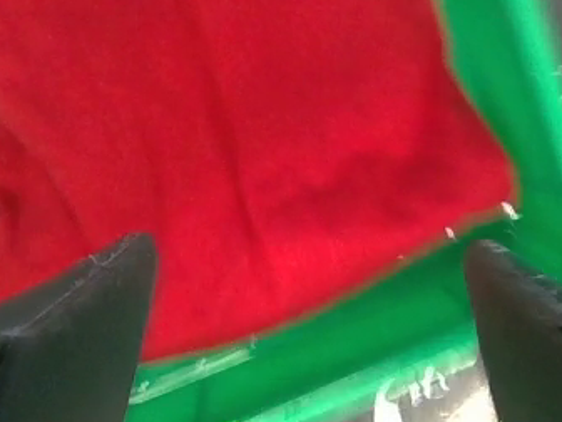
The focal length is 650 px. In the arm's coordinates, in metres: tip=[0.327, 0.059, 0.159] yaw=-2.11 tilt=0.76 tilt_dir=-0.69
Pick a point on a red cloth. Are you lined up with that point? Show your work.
Red cloth: at (203, 52)
Where the gripper would land if lowered vertically: (271, 183)
Error right in the image ~ -0.027 m
Error up in the image ~ 0.054 m
Image right, in the arm's axes = (cos(yaw), sin(yaw)) = (cos(-2.11), sin(-2.11)) = (-0.513, -0.858)
Image up, in the arm's axes = (-sin(yaw), cos(yaw)) = (0.858, -0.513)
Move = error right * image right + error up * image up = -0.027 * (-0.513, -0.858) + 0.054 * (0.858, -0.513) = (0.060, -0.005) m
Goal = tip + move = (0.327, 0.059) + (0.060, -0.005) = (0.387, 0.054) m
Distance to move = sqrt(0.060**2 + (-0.005)**2) = 0.060 m
Lined up (within 0.02 m)? 0.060 >= 0.02, so no
